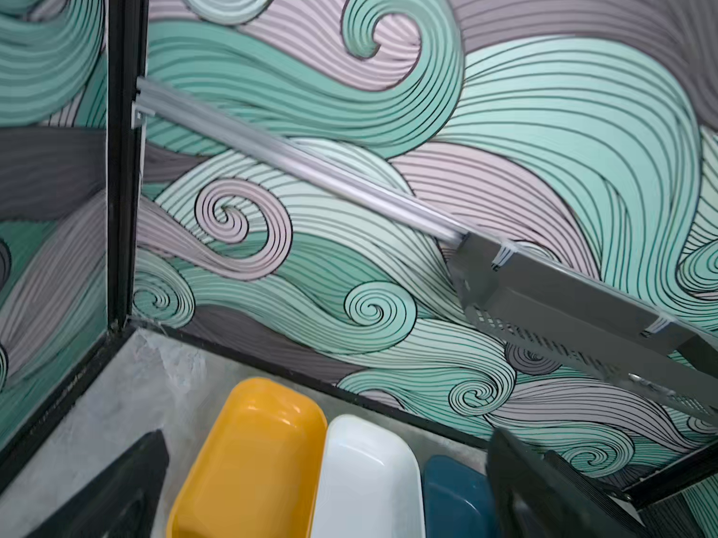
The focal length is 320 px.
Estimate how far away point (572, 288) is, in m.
0.480
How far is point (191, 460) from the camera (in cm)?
45.8
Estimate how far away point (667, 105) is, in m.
0.392
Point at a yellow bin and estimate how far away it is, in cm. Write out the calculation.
Location: (247, 495)
Edge pixels: (198, 455), (319, 476)
Span in pixels = √((319 − 198)² + (476 − 455)²) = 123 px
Physical span ≈ 17.5 cm
Distance = focal length × physical span / span in pixels = 320 × 17.5 / 123 = 45.5 cm
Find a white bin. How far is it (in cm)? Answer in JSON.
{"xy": [371, 497], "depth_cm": 51.1}
